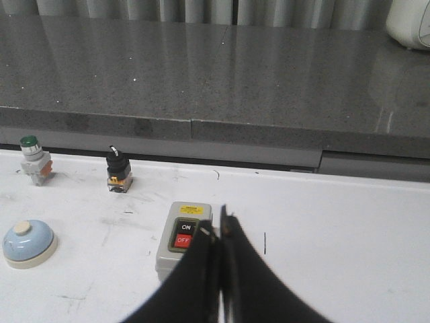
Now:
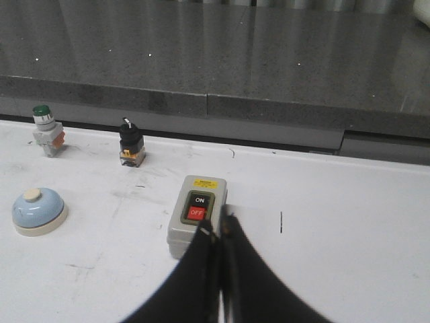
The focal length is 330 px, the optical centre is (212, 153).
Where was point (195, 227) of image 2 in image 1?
[182, 254]
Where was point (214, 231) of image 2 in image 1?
on the gripper
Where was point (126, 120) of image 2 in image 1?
[113, 148]
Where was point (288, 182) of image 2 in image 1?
[271, 202]
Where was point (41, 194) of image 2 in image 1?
[31, 226]
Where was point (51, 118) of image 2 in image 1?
[39, 148]
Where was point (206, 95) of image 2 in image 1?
[190, 121]
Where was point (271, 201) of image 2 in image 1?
[255, 222]
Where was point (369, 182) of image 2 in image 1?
[347, 199]
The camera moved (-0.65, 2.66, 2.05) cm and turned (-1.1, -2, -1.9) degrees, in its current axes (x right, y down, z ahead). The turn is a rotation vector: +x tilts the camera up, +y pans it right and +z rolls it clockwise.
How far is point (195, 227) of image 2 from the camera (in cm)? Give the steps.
In image 1: (182, 254)
Lens distortion: small
Without the rotation = (182, 254) rotated by (1.1, 2, 1.9) degrees = (191, 246)
Disparity in y = 246 − 227 = 19 px
Pixels from centre = 246 − 153 = 93 px
Depth = (focal length × move down − pixels from centre × move ahead) / disparity = (330 × 2.66 − 93 × 2.05) / 19 = (877.8 − 190.65) / 19 = 687.15 / 19 = 36.2 cm
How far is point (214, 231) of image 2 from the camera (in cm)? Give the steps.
In image 1: it moves with the camera, so can't triangulate
Depth by eye ≈ 9.9 cm
